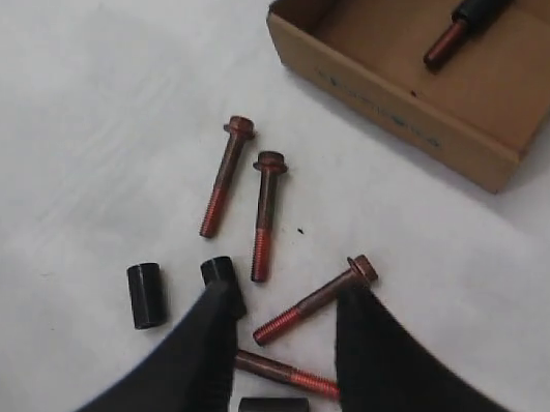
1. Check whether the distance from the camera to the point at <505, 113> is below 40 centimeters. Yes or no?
Yes.
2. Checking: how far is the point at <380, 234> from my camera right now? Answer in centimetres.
Approximately 27.5 centimeters.
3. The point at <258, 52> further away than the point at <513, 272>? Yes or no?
Yes.
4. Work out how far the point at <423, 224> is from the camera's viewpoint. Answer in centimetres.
About 27.1 centimeters.
